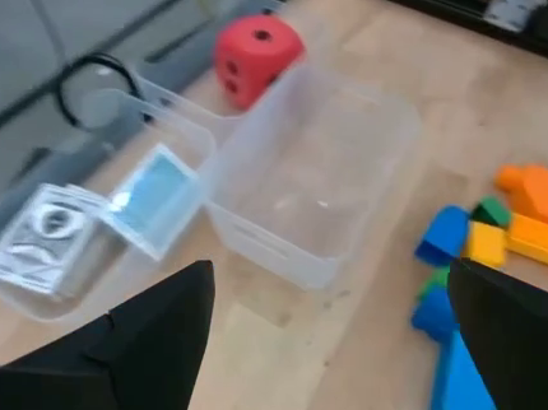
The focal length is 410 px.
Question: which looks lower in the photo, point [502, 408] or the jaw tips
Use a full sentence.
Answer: In the photo, point [502, 408] appears lower than the jaw tips.

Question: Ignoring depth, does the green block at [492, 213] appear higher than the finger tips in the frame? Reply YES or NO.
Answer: YES.

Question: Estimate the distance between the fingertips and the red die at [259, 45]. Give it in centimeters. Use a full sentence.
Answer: The red die at [259, 45] is located 37.9 cm from the end effector's fingertips.

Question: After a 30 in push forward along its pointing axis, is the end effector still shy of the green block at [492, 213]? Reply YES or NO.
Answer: NO

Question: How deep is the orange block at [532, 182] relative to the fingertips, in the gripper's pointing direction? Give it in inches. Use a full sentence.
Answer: For the fingertips to be even with the orange block at [532, 182], the arm must advance 11.9 in.

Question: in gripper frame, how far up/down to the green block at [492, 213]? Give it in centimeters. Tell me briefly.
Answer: You'd move 9.1 cm down.

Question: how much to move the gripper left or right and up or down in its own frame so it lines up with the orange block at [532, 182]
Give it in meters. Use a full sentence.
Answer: It's 0.235 m right and 0.070 m down in the gripper's frame.

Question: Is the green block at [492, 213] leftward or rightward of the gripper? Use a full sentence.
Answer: To grasp the green block at [492, 213], the jaws have to slide right.

